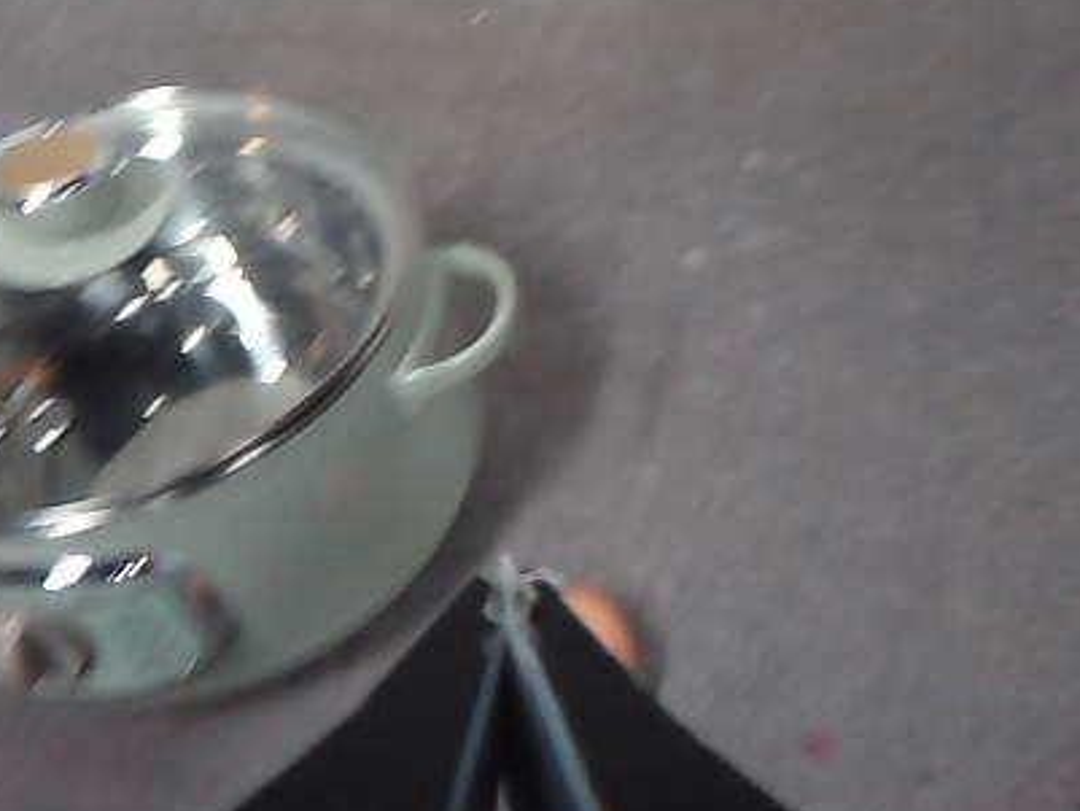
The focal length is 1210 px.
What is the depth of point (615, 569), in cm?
49.6
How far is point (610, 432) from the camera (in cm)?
54.6
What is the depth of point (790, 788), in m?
0.42
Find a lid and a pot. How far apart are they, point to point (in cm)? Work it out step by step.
Lid: at (95, 319), depth ≈ 53.3 cm
Pot: at (136, 400), depth ≈ 55.5 cm
Offset in the image plane ≈ 3.7 cm
Depth offset = 55.5 - 53.3 = 2.2 cm
Straight-line distance = √(offset in the image plane² + depth offset²) = √(3.7² + 2.2²) = 4.3 cm
